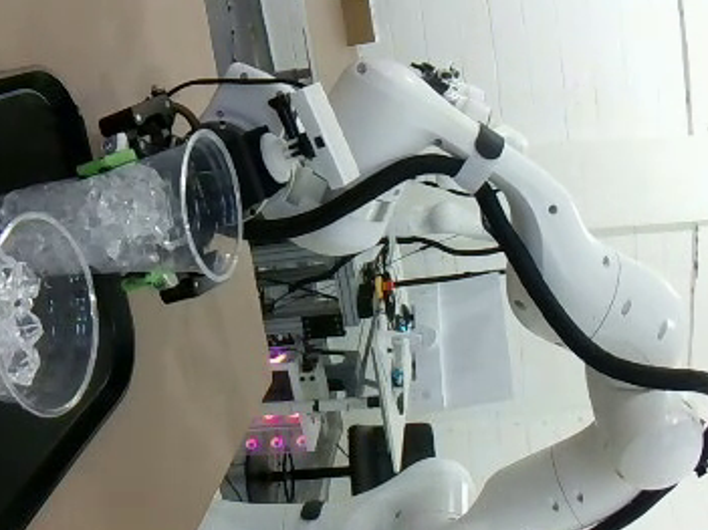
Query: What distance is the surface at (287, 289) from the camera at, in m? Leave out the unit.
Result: 2.67
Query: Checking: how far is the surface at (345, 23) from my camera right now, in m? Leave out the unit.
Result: 2.47
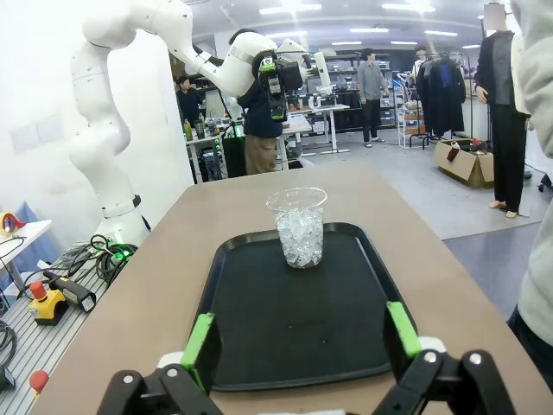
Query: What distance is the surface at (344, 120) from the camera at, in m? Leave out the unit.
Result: 5.68
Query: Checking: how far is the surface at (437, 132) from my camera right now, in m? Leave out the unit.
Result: 3.92
